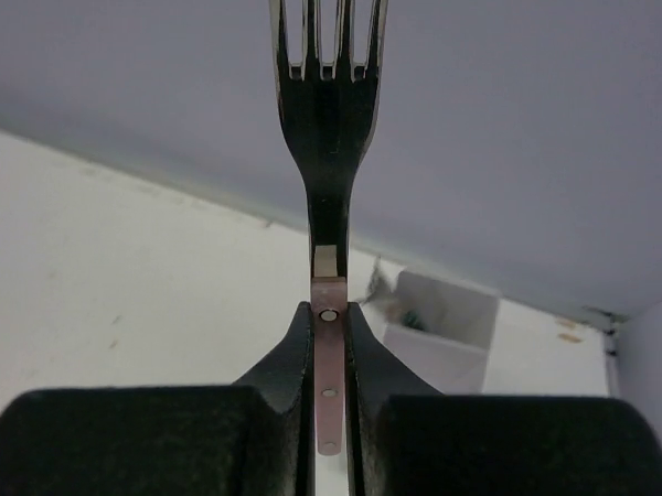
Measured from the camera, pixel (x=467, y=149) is 17.4 inches away.
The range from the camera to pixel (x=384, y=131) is 17.8 inches.
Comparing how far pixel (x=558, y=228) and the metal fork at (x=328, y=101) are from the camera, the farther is pixel (x=558, y=228).
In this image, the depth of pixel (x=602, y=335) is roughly 22.0 inches.
